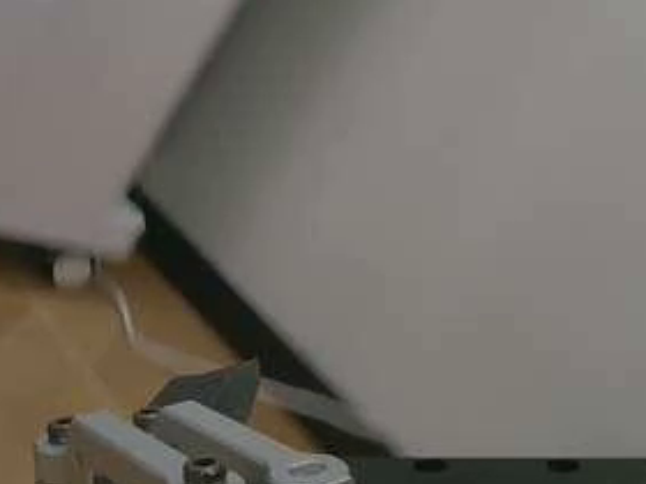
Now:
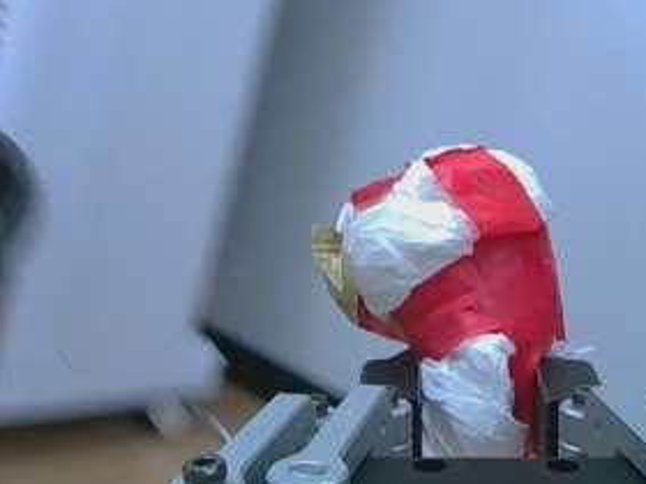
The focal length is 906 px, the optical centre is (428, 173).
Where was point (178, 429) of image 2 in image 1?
[76, 284]
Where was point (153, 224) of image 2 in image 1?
[112, 64]
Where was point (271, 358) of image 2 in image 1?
[196, 247]
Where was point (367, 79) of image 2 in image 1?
out of view
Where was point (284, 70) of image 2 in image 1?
out of view
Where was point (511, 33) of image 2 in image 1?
out of view
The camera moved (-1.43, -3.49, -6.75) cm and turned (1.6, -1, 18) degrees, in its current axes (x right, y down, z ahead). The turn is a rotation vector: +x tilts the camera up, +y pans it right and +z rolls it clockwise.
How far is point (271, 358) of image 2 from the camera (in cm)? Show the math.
In image 1: (196, 247)
Lens distortion: small
Without the rotation = (196, 247) rotated by (-1.6, 1, -18) degrees = (250, 337)
Shift in x = 250 - 271 = -21 px
Pixels from centre = 250 - 428 = -178 px
Depth = (focal length * move right - pixels from centre * move ahead) / shift = (906 * (-1.43) - (-178) * (-6.75)) / (-21) = (-1295.58 - 1201.5) / (-21) = -2497.08 / (-21) = 118.9 cm
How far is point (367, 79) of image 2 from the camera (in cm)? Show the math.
In image 1: out of view, so can't triangulate
Depth by eye: about 112.9 cm
